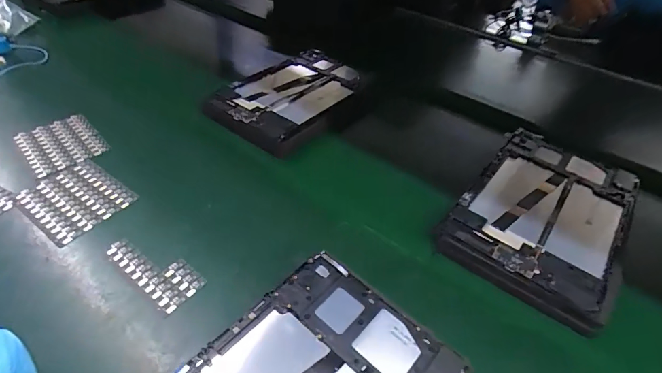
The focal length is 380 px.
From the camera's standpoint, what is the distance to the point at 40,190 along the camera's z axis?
15.81 inches

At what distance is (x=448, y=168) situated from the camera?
640 millimetres

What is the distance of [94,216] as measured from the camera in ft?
1.251

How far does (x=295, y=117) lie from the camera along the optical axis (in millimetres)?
494

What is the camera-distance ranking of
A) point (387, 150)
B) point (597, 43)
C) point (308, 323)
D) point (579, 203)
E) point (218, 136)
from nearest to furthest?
point (308, 323) → point (579, 203) → point (218, 136) → point (387, 150) → point (597, 43)

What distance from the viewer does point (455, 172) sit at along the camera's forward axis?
635mm

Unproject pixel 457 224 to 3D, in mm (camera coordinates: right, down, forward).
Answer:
(126, 38, 381)

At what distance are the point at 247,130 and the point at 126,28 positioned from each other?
51.4 cm

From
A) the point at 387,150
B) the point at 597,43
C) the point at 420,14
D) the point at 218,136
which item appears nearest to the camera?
the point at 218,136

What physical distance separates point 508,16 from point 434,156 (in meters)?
0.518

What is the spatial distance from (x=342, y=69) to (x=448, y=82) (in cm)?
41.4

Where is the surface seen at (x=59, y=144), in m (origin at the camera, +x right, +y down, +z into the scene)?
(-0.327, -0.050, 0.458)

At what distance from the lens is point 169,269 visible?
1.124ft

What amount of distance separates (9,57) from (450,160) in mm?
723

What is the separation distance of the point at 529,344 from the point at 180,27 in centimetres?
86.9

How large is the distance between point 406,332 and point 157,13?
864 mm

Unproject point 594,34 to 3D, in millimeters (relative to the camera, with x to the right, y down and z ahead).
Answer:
(586, -338, 847)

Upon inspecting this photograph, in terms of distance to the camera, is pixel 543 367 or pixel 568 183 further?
pixel 568 183

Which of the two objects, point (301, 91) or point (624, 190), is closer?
point (624, 190)

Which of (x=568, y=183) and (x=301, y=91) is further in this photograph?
(x=301, y=91)

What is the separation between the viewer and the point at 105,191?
40.7 cm

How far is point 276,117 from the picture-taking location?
1.614 ft

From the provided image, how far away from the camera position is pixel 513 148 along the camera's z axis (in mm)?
485
